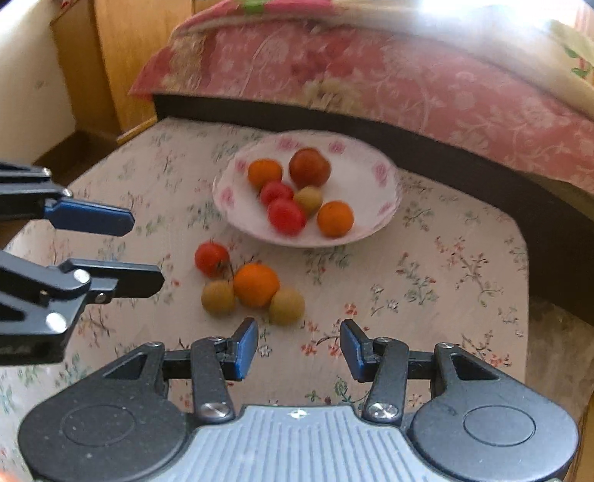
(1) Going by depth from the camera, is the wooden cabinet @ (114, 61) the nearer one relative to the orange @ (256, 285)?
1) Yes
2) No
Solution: 2
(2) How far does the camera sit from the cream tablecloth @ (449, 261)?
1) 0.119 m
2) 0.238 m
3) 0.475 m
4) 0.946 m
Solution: 2
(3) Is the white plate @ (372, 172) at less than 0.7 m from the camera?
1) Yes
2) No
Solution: 1
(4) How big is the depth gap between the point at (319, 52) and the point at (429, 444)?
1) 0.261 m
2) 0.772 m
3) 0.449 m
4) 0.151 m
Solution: 1
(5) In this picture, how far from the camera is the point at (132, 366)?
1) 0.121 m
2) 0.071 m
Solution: 2
